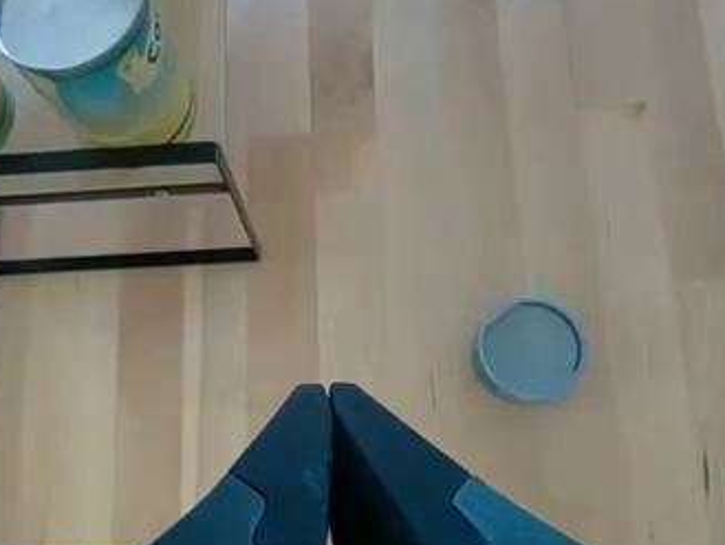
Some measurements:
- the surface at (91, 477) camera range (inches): 18.1
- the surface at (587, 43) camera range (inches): 21.8
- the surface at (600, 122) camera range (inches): 21.1
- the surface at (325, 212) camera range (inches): 20.3
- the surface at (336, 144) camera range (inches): 20.8
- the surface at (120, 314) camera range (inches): 19.3
